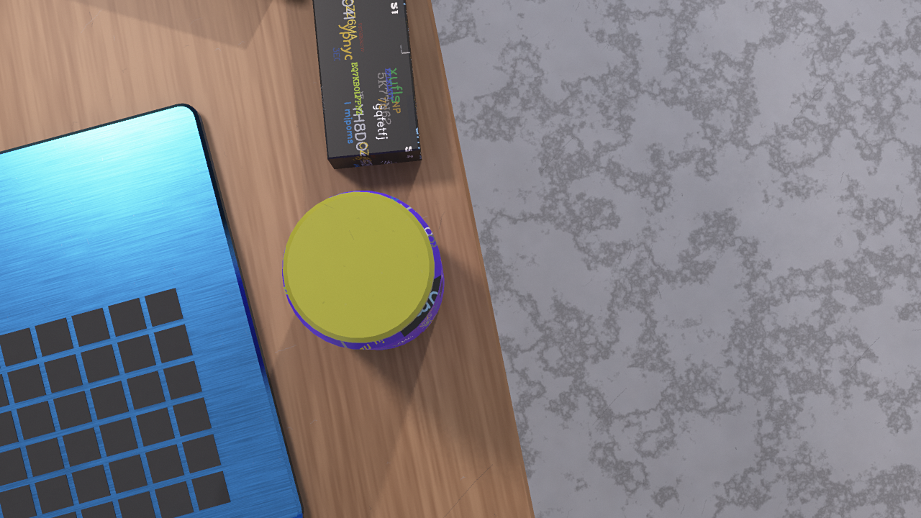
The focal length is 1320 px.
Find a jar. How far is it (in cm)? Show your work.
Location: (363, 271)
Opposite edges: (282, 270), (442, 270)
Size in the image = 442 − 282 = 160 px
Real size ≈ 6.8 cm
Distance from the camera = focal length × real size / size in the image = 1320 × 6.8 / 160 = 56.1 cm
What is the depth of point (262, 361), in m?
0.666
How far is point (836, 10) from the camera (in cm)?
152.0
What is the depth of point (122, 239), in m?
0.669
